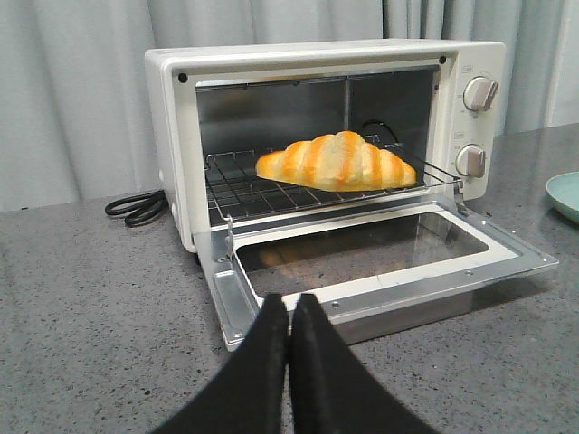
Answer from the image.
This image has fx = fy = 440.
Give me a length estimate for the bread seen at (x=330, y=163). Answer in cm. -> 14.3cm
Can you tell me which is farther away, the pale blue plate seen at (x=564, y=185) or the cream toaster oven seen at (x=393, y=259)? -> the pale blue plate
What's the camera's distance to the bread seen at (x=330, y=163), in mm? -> 410mm
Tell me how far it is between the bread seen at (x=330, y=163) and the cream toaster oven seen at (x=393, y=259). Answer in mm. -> 119mm
